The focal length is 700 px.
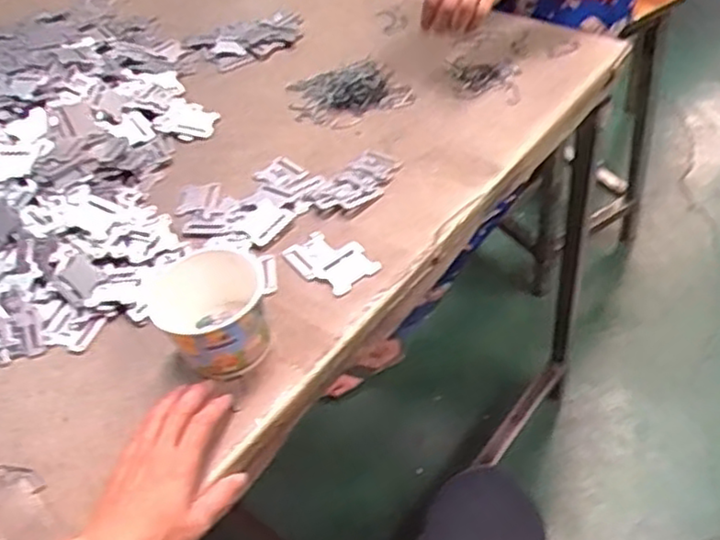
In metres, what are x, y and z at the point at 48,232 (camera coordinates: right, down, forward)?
(-0.313, -0.037, 0.707)

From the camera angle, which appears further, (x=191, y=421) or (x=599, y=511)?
(x=599, y=511)

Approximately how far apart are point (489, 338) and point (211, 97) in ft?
3.107

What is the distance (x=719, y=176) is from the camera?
2.007 meters

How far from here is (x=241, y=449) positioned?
556mm

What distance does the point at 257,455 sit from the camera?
0.565 m

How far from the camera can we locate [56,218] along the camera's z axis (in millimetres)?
712

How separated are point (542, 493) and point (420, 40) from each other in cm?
87.2

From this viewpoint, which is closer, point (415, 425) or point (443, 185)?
point (443, 185)

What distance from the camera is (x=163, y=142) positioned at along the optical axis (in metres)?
0.826

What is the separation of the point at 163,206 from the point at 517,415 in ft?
2.634

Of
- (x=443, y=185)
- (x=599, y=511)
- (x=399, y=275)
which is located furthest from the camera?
(x=599, y=511)

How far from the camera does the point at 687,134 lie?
7.099 feet

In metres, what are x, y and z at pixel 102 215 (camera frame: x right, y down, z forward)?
(-0.259, -0.055, 0.708)

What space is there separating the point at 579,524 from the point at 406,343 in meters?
0.506

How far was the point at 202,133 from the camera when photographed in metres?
0.841

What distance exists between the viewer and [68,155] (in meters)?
0.752

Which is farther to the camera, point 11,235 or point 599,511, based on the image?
point 599,511

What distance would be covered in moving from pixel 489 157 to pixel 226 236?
30.0 cm

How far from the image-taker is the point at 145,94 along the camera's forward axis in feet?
2.866

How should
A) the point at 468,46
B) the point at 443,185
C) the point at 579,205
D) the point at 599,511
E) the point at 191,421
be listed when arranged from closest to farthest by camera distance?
1. the point at 191,421
2. the point at 443,185
3. the point at 468,46
4. the point at 579,205
5. the point at 599,511

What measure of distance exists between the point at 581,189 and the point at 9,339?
0.808 metres

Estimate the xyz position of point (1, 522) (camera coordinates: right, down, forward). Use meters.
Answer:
(-0.276, 0.194, 0.541)
